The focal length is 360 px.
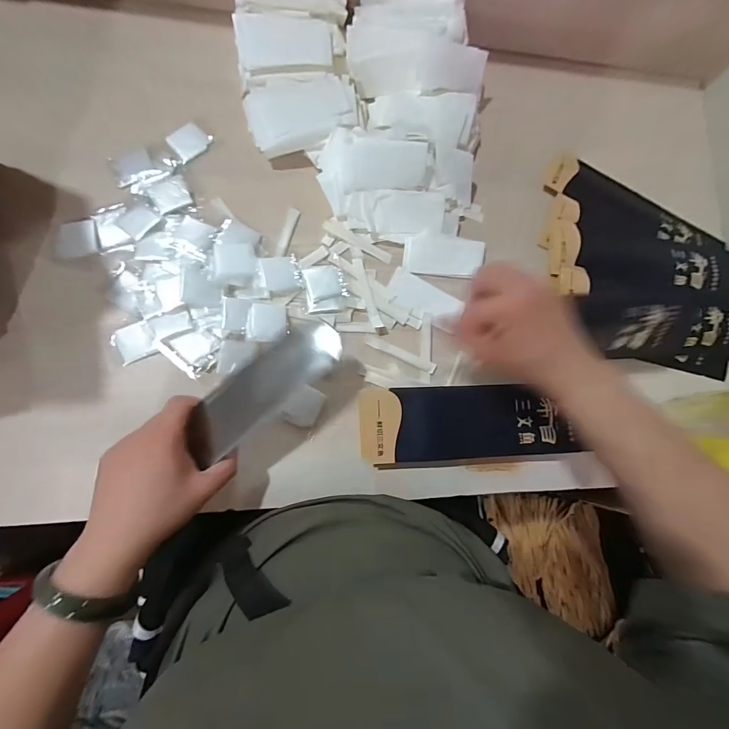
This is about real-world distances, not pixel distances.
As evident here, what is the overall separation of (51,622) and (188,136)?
48.9 cm

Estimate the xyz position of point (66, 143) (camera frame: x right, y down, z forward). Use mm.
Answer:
(-364, -270, 436)

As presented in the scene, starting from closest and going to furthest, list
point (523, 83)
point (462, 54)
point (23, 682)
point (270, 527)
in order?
point (23, 682) → point (270, 527) → point (462, 54) → point (523, 83)

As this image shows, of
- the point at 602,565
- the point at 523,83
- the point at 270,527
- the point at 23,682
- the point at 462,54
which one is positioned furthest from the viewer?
the point at 602,565

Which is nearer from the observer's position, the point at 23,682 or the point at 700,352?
the point at 23,682

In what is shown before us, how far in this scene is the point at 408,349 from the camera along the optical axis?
42.8 centimetres

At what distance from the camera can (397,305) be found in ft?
1.42

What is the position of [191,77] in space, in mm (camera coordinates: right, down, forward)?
(-212, -353, 440)

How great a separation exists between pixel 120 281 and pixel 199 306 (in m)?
0.09

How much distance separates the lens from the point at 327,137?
0.42 m

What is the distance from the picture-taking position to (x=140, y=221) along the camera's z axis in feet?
1.32

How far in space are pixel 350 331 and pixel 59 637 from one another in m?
0.35

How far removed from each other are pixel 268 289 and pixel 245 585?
0.958 ft

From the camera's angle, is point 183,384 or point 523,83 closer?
point 183,384

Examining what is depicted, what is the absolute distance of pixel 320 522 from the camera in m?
0.35

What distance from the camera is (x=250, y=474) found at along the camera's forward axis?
38.8cm

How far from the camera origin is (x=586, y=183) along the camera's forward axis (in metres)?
0.52

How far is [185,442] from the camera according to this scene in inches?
12.60

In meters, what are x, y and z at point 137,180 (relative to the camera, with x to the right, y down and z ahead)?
(-0.262, -0.212, 0.412)

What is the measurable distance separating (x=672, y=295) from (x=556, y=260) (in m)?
0.17

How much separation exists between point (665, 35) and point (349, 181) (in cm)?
47.2

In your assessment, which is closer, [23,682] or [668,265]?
[23,682]

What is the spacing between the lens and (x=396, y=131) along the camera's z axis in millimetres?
407
